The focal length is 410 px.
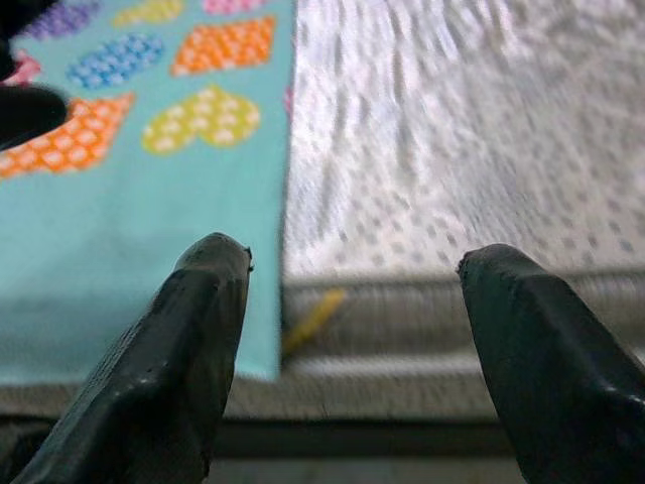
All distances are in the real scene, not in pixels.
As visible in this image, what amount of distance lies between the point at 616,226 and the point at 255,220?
249mm

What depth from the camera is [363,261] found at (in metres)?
0.283

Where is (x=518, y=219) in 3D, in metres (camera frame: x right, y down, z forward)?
(0.137, -0.014, 0.286)

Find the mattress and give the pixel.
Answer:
(454, 151)

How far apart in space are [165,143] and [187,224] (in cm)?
12.4

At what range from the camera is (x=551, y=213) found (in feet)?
0.939

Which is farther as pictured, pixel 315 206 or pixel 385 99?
pixel 385 99

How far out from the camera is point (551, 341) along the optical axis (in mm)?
64

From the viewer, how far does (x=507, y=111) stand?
363mm

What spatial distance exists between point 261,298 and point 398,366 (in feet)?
0.368

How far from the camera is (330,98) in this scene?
1.372ft

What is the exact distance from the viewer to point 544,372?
0.066 metres

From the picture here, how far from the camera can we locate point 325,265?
0.285 meters

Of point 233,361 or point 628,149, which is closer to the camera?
point 233,361

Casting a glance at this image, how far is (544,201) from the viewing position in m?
0.293

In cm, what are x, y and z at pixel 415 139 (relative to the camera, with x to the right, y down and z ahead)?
(8.1, -8.7, 35.7)

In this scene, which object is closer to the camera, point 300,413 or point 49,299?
point 49,299

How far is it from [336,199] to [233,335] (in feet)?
0.809
